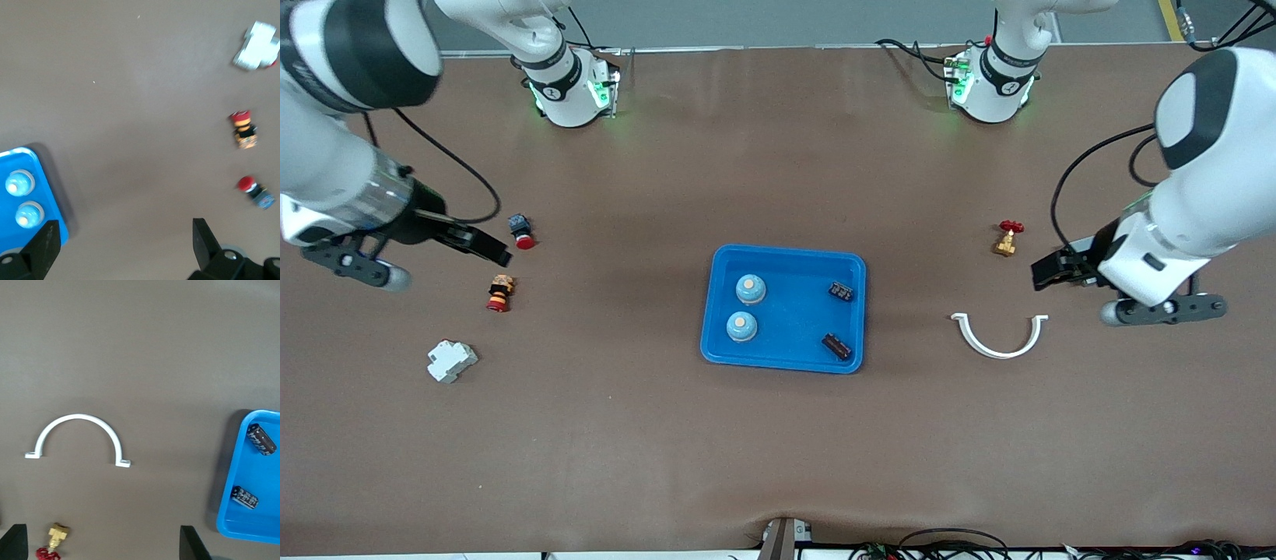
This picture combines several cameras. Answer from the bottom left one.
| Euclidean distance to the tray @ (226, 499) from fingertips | 41 cm |
